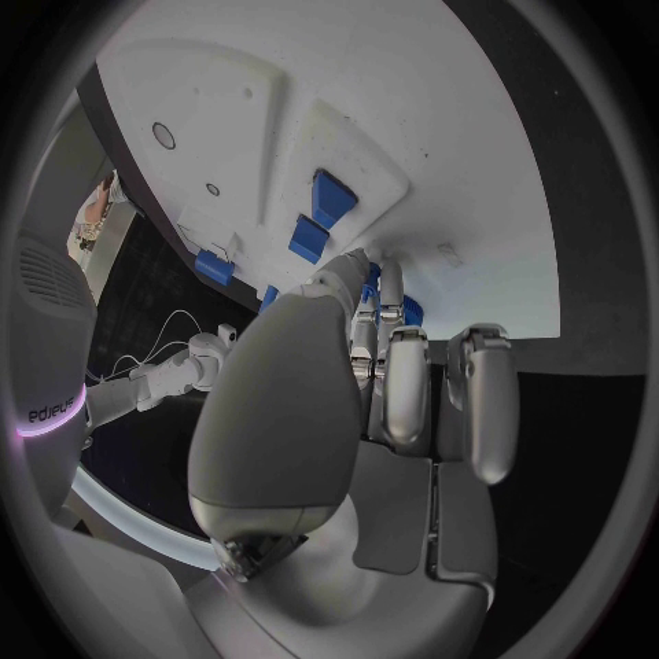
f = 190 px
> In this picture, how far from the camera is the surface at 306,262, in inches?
7 inches
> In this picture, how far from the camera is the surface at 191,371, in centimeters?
35 centimeters
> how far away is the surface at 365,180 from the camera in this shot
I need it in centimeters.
7 centimeters
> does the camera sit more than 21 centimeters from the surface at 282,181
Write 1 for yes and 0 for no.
0
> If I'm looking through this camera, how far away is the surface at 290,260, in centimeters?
19 centimeters
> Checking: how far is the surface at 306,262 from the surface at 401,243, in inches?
4 inches
